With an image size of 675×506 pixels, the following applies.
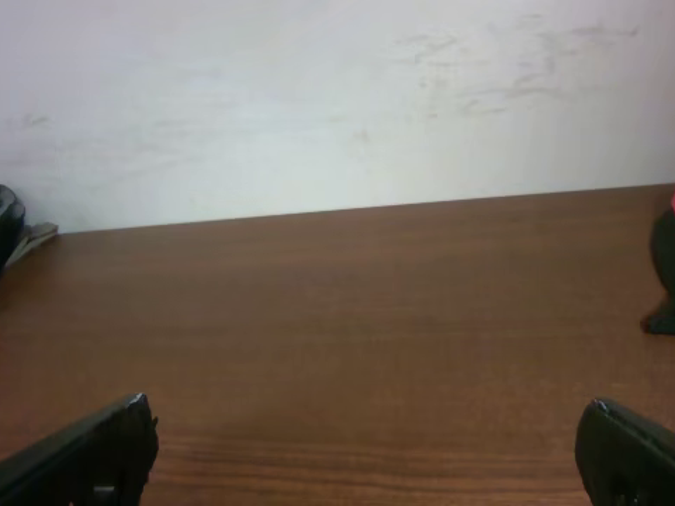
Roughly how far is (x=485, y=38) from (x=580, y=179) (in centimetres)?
21.8

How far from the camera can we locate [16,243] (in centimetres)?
67.2

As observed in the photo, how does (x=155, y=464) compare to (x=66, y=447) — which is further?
(x=155, y=464)

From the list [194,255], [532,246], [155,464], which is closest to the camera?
[155,464]

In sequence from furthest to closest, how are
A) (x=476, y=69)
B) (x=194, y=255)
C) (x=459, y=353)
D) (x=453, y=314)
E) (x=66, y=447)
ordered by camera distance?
(x=194, y=255) → (x=476, y=69) → (x=453, y=314) → (x=459, y=353) → (x=66, y=447)

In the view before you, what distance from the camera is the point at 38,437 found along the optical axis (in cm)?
35.6

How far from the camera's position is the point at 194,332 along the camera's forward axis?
17.40 inches

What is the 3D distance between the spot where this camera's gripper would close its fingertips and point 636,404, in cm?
27.1

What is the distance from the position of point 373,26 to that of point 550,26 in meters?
0.200

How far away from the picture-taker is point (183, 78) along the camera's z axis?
59.1 cm

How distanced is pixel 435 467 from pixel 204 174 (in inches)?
20.18

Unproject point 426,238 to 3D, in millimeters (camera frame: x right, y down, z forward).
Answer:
(105, -17, 528)

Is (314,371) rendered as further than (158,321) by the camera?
No

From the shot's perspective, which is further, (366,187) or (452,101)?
(366,187)

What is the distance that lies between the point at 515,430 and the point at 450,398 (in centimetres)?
4.8

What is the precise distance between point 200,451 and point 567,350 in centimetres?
27.3

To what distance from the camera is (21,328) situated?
1.658 feet

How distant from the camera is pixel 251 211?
2.196ft

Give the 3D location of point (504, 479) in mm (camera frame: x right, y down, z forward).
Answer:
(96, 131, 256)

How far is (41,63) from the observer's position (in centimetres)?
61.0

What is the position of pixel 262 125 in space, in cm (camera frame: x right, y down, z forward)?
(-9.7, -16.7, 60.4)

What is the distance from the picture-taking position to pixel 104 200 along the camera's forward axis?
2.290ft

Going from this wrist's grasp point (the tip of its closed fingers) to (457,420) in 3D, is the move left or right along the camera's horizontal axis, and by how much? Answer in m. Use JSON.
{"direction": "right", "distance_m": 0.074}

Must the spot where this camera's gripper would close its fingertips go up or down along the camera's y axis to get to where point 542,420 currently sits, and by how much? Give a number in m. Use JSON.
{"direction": "down", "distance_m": 0.073}

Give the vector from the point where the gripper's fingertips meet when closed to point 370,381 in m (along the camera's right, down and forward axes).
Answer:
(0.020, 0.063, 0.249)

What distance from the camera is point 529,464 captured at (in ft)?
0.854

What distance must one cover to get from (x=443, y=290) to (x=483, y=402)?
0.462 ft
